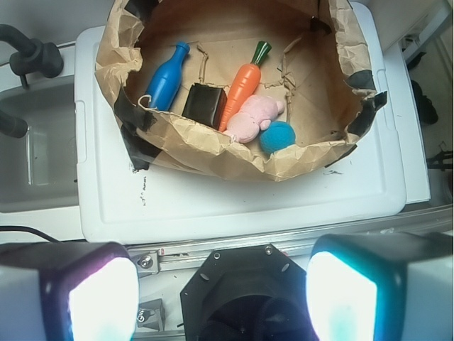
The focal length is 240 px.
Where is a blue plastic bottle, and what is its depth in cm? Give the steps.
Pixel: (166, 81)
Edges: (156, 70), (180, 81)
Apparent span = sqrt((180 - 156)^2 + (81 - 70)^2) = 26 px
True span: about 3.1 cm
Depth = focal length * true span / apparent span = 240 * 3.1 / 26 = 28.6 cm
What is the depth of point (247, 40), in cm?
29.9
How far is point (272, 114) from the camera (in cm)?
27.7
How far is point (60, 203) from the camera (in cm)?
29.7
